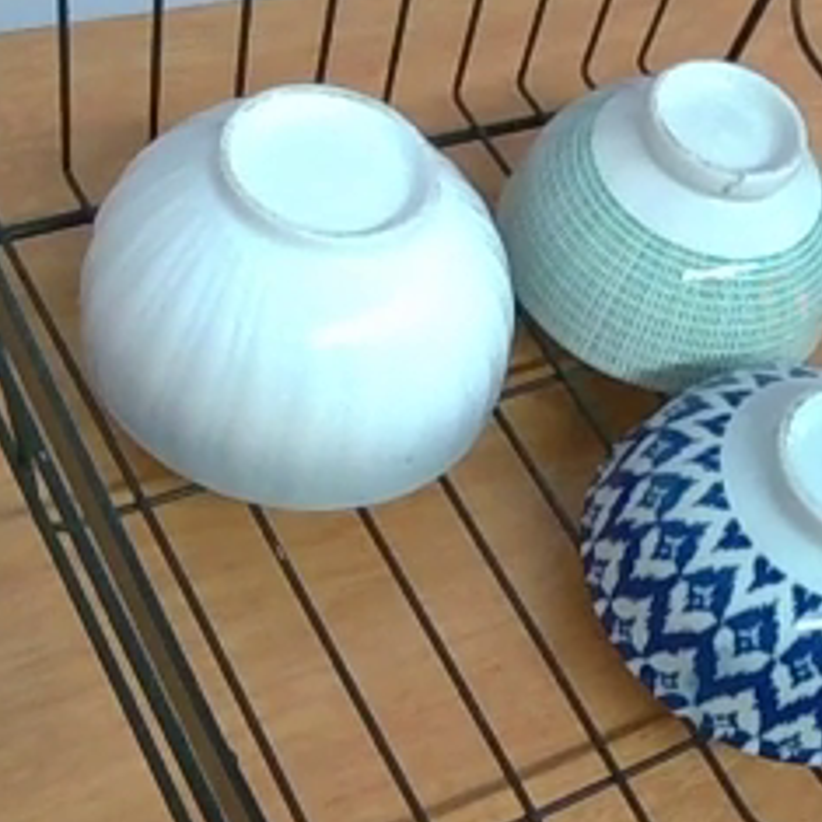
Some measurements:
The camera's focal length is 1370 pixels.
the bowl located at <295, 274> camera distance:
0.32 m
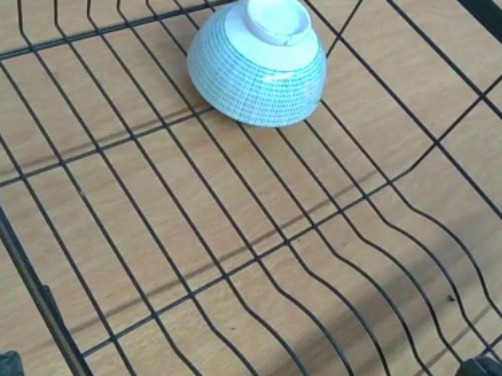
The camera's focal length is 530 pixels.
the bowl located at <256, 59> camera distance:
0.37 m
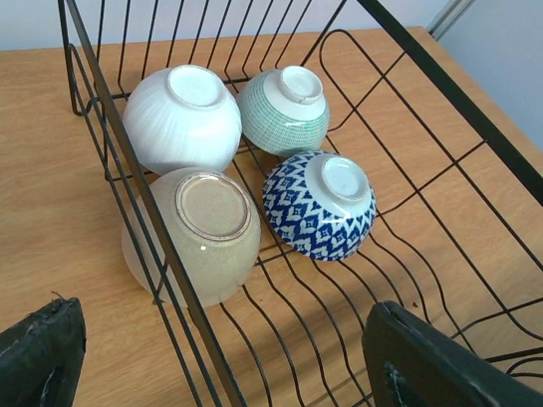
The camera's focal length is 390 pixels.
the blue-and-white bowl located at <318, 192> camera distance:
0.35 m
